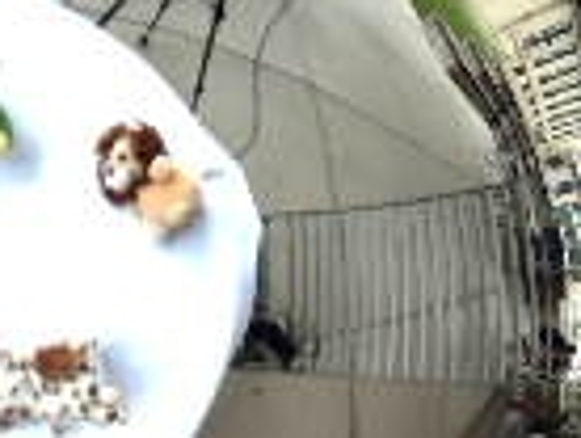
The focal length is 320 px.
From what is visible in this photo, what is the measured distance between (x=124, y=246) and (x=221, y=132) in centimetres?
137.3

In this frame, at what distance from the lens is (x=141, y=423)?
0.966 feet

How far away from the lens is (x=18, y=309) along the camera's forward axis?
25.2 cm

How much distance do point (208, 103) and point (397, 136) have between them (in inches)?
76.40

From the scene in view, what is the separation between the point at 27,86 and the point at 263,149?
149.9 centimetres

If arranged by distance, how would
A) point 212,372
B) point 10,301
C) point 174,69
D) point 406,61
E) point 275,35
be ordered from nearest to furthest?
point 10,301, point 212,372, point 174,69, point 275,35, point 406,61

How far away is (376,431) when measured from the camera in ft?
5.866

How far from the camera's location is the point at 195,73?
162.6 cm

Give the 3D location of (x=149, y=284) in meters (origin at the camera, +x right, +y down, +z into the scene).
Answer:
(-0.174, 0.077, 0.366)

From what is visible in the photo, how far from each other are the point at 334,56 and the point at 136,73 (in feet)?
8.733

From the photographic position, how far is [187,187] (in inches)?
14.08

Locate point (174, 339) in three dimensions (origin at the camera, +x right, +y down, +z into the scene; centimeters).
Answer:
(-14.3, 15.0, 36.4)

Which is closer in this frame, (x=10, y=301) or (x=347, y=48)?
(x=10, y=301)

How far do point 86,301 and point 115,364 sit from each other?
8.5 centimetres

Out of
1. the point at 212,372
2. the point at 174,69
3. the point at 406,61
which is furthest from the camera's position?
the point at 406,61

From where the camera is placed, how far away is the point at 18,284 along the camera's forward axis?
0.261m

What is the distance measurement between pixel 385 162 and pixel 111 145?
8.446 feet

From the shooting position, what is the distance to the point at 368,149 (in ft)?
8.444

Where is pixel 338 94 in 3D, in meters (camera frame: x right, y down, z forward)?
(0.406, -0.974, 2.565)

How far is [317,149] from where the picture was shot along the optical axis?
2.143 metres

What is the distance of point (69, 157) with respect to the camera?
1.141 ft

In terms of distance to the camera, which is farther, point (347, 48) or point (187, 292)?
point (347, 48)

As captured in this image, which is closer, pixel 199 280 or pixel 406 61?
pixel 199 280
